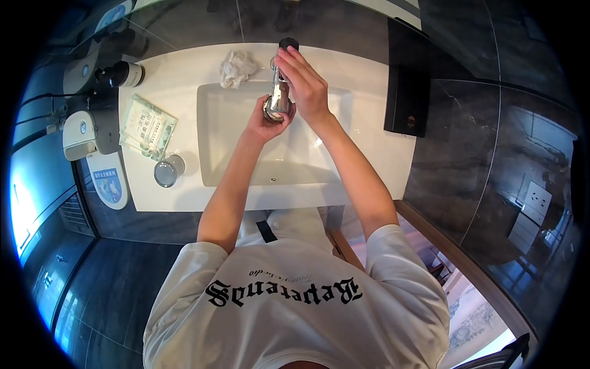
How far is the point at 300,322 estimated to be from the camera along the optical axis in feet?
0.631

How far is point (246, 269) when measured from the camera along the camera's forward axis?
0.298m

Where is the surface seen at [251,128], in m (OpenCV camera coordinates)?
(-0.112, -0.131, 0.425)

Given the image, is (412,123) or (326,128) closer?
(326,128)

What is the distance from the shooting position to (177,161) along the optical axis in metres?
0.481

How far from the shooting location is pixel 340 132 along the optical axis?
38.3 centimetres

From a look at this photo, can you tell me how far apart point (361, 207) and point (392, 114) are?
0.374 m

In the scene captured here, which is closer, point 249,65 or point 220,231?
point 220,231

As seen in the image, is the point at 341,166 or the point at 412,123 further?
the point at 412,123

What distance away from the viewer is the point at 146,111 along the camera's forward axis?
1.316ft

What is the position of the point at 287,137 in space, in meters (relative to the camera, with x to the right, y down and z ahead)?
(-0.043, -0.175, 0.692)

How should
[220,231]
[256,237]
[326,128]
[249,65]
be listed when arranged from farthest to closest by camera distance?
[256,237] > [249,65] > [326,128] > [220,231]

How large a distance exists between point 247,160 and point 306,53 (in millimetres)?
363

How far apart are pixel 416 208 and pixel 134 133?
1065 millimetres

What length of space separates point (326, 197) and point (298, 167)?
150 mm

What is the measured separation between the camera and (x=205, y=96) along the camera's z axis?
1.609 ft

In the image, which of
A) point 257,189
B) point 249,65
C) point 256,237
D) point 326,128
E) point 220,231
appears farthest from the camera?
point 257,189

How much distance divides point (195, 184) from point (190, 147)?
0.402ft

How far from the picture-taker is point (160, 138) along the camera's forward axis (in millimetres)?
447

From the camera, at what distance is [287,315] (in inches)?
7.95

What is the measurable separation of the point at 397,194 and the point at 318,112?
58.8 cm

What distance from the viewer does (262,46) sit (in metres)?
0.427

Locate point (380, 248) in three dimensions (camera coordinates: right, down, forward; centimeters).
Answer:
(15.0, 11.8, 30.8)
